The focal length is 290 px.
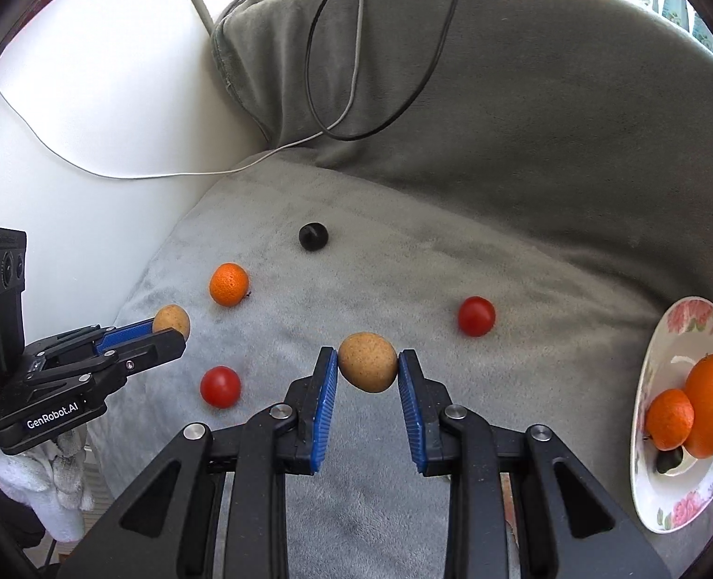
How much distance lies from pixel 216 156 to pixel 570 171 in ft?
1.30

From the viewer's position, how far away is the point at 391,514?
13.5cm

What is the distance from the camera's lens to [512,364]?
0.16 meters

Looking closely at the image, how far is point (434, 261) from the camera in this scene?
20.5 cm

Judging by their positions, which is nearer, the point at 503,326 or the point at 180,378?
the point at 503,326

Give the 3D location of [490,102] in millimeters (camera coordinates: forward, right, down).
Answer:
(146, 89, -125)

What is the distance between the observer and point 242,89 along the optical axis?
0.871ft

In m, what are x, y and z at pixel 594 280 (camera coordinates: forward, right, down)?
(0.165, 0.182, -0.006)

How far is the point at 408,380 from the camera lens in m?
0.10

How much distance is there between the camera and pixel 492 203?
0.726 feet

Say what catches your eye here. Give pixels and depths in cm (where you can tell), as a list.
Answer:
- thin white cable (129, 177)
- grey-green cushion (549, 153): 14.7 cm
- white floral-patterned plate (685, 508)
- black cable (413, 100)

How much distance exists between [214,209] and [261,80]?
164 millimetres

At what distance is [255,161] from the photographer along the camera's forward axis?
13.05 inches

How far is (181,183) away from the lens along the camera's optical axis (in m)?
0.30

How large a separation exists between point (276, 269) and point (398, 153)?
0.514 ft

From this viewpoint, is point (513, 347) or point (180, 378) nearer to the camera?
point (513, 347)

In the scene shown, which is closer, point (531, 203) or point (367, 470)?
point (367, 470)

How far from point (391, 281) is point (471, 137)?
0.413ft
